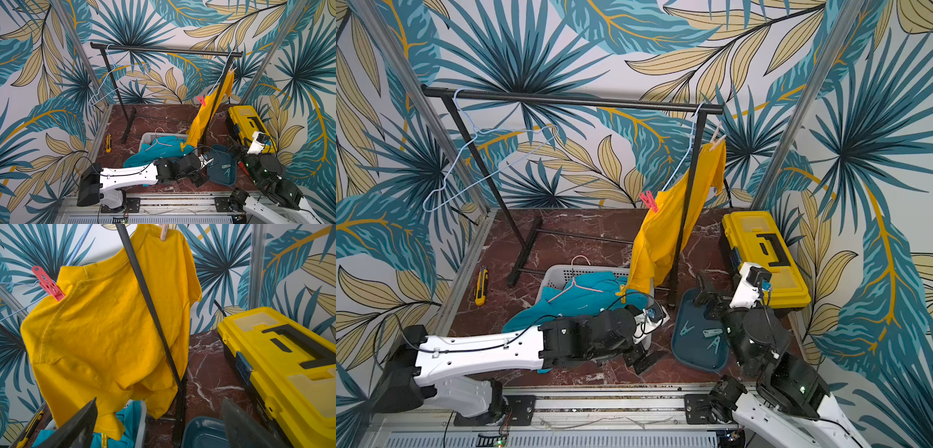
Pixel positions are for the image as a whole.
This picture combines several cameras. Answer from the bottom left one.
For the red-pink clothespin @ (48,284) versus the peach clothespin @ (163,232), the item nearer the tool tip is the red-pink clothespin.
